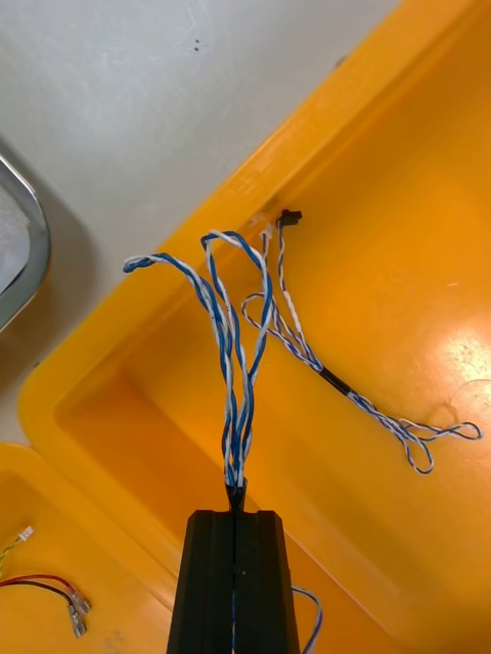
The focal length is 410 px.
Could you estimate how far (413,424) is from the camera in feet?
0.717

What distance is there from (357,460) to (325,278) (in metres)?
0.105

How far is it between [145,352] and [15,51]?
0.163 meters

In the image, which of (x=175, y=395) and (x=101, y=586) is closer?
(x=175, y=395)

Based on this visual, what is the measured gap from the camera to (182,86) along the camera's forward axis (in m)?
0.195

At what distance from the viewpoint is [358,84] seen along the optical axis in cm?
13.0

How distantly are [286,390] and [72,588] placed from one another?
0.643 ft

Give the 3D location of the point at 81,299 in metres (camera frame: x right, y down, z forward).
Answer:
(-0.086, -0.015, 0.223)

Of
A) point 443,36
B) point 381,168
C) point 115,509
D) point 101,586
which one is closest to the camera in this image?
point 443,36

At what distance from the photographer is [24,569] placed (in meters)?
0.261

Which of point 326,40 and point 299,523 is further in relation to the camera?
point 299,523

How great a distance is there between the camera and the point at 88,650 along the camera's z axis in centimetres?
27.2

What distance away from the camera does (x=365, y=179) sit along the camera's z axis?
0.195m

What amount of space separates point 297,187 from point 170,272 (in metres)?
0.087

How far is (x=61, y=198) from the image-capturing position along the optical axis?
211mm

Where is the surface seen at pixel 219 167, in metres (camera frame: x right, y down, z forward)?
(-0.009, -0.080, 0.202)

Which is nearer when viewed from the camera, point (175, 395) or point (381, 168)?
point (381, 168)

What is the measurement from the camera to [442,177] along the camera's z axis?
0.193m

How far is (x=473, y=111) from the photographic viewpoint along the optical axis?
186 millimetres

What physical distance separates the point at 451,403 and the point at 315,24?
7.88 inches

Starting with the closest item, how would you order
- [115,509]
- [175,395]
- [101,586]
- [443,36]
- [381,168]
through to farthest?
1. [443,36]
2. [115,509]
3. [381,168]
4. [175,395]
5. [101,586]

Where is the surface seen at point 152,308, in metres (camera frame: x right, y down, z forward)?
(-0.031, -0.007, 0.152)

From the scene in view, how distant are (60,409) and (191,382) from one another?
75mm
